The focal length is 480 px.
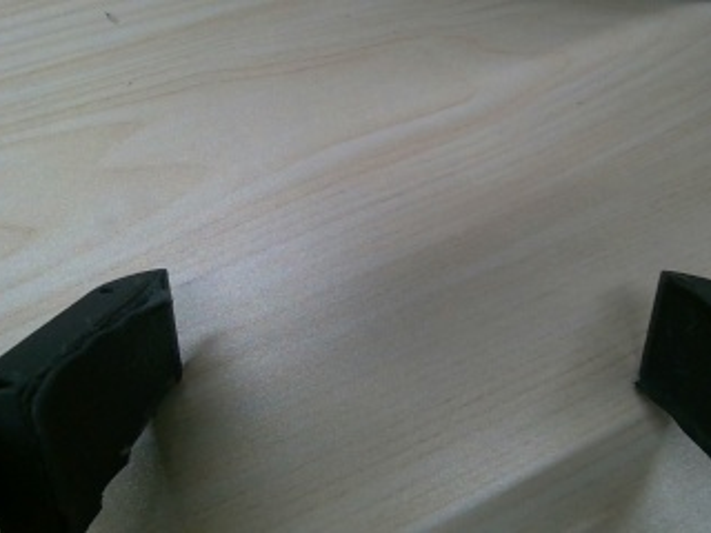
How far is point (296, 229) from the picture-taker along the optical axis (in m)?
0.122

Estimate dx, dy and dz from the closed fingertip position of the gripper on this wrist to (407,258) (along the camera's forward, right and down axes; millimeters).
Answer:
(5, 0, -9)

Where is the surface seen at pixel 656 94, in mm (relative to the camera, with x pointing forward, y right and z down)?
(138, 88, -51)

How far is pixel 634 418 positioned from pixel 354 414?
0.199 feet

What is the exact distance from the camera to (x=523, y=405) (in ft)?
0.341

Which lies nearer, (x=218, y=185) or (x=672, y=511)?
(x=672, y=511)

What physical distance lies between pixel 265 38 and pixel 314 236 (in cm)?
7.1

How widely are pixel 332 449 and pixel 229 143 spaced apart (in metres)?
0.084

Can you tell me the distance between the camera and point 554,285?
4.54 inches

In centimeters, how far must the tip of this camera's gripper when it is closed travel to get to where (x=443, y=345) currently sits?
1.3

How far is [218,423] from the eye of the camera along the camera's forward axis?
104 millimetres

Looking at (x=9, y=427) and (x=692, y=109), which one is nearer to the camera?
(x=9, y=427)

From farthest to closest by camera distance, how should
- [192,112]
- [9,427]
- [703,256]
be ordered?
[192,112] > [703,256] > [9,427]

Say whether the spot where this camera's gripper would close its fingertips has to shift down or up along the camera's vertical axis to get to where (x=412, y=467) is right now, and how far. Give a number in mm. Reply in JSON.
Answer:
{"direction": "down", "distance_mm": 34}

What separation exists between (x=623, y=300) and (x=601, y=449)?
3.5 cm

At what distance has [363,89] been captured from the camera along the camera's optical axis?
140 mm

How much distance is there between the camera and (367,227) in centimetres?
12.2

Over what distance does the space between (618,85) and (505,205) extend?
0.056 metres

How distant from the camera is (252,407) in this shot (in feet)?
0.344

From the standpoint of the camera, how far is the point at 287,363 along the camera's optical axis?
0.109m

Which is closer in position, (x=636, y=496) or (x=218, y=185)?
(x=636, y=496)

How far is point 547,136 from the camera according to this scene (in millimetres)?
133

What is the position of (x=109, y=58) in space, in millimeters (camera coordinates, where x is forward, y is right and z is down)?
(146, -74, -63)

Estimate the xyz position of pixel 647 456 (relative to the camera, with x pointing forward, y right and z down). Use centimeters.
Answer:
(9.9, 6.2, 4.0)

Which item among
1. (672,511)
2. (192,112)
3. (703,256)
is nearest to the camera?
(672,511)

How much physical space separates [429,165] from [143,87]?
86 mm

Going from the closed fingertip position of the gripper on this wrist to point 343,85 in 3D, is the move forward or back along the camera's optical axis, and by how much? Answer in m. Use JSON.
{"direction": "forward", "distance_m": 0.028}
